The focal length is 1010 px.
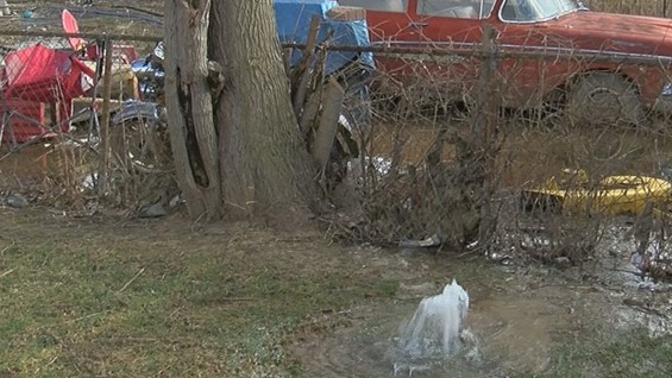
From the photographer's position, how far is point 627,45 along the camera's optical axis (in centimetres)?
957

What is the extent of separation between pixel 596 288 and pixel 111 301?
7.94ft

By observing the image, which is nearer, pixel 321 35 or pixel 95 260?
pixel 95 260

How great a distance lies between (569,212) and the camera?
5.51 metres

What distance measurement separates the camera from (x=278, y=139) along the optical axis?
19.8 ft

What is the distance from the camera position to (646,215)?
5.43 m

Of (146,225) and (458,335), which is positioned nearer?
(458,335)

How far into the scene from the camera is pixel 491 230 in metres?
5.65

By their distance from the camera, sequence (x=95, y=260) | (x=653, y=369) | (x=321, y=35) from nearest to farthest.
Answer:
(x=653, y=369)
(x=95, y=260)
(x=321, y=35)

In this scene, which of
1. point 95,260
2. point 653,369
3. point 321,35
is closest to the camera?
point 653,369

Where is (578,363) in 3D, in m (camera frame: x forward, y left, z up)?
(4.25, -0.99, -0.71)

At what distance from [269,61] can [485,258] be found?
173 cm

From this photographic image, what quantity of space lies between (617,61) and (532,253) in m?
1.14

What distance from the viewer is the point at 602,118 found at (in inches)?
214

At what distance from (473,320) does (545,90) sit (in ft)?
4.71

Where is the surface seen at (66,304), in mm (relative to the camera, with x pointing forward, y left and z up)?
(4874, 1302, -558)

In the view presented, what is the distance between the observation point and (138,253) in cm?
564

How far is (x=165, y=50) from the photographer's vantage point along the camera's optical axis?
5.95m

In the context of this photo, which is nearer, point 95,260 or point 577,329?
point 577,329

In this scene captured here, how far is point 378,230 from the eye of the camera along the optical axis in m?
5.88

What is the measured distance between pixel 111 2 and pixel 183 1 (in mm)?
19552

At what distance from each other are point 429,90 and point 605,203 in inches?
44.0

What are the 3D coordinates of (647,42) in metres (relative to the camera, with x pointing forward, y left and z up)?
(9.63, -2.95, 1.40)
